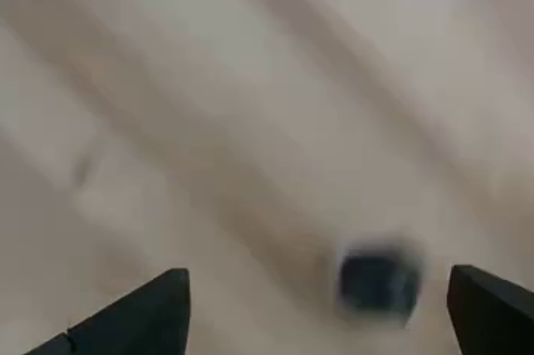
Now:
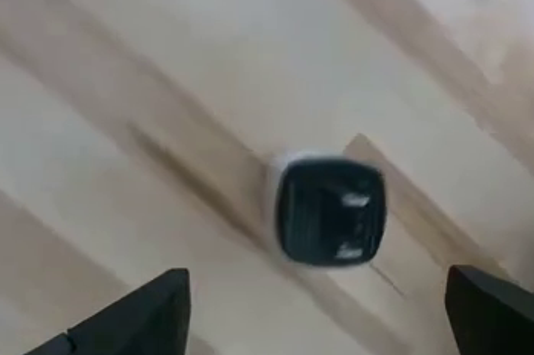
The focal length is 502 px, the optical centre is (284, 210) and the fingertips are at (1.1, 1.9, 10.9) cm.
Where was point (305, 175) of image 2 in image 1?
[361, 261]
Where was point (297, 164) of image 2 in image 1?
[355, 254]
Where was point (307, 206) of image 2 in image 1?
[362, 279]
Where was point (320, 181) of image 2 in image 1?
[372, 264]
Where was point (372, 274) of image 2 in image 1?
[406, 338]
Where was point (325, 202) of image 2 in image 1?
[375, 277]
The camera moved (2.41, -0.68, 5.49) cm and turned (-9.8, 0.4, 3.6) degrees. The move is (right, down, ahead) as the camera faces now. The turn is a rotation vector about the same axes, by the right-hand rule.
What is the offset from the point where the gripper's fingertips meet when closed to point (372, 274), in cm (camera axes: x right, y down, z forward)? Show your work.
In image 1: (406, 338)
Lens distortion: small
With the camera's turn undone = (406, 338) rotated by (9.8, -0.4, -3.6) degrees = (404, 242)
Disparity in x = 404 - 372 = 32 px
Pixels from centre = 404 - 284 = 120 px
Depth = (focal length * move right - pixels from centre * move ahead) / disparity = (502 * 2.41 - 120 * 5.49) / 32 = (1209.82 - 658.8) / 32 = 551.02 / 32 = 17.2 cm
Right of the camera = (x - centre x) * depth / focal length = (372 - 284) * 17.2 / 502 = 3.0 cm
Down from the camera = (y - centre y) * depth / focal length = (274 - 210) * 17.2 / 502 = 2.2 cm
Offset = (right, down, depth) - fingertips = (3.0, 2.2, 17.2) - (1.1, 1.9, 10.9) = (1.9, 0.3, 6.3) cm
If I closed now, would that point be between the fingertips? no
